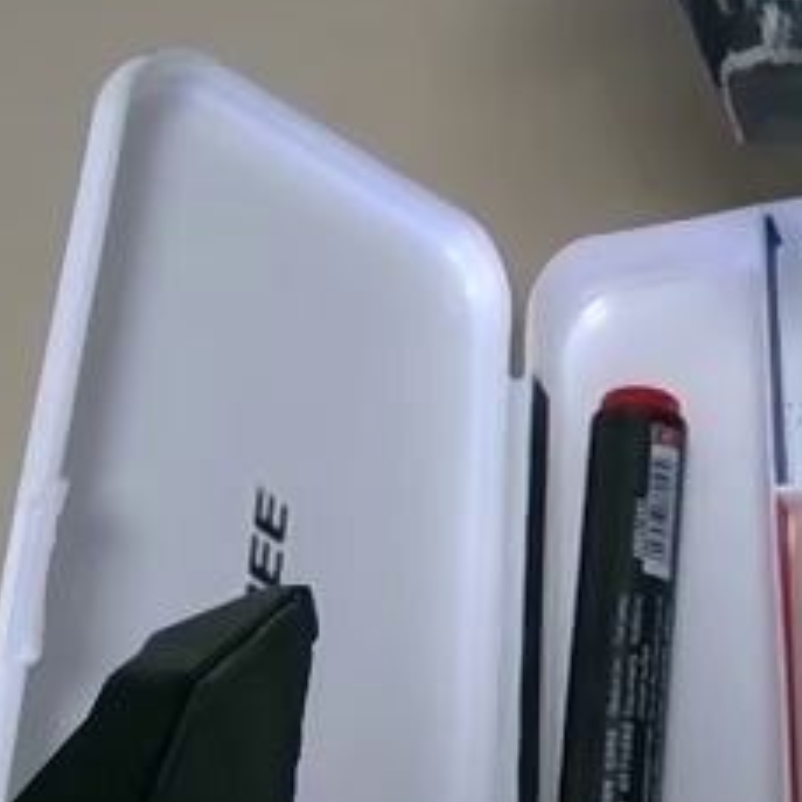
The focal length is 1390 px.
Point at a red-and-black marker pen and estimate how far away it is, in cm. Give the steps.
Pixel: (632, 492)
Opposite edges: (566, 737), (664, 745)
Size in the image = √((664 − 566)² + (745 − 737)²) = 98 px
Real size ≈ 1.7 cm
Distance from the camera = focal length × real size ÷ size in the image = 1390 × 1.7 ÷ 98 = 24.1 cm
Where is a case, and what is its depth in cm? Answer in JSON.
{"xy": [281, 397], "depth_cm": 23.4}
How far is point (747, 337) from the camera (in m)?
0.274
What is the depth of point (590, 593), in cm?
24.8
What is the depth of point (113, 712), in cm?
9.8
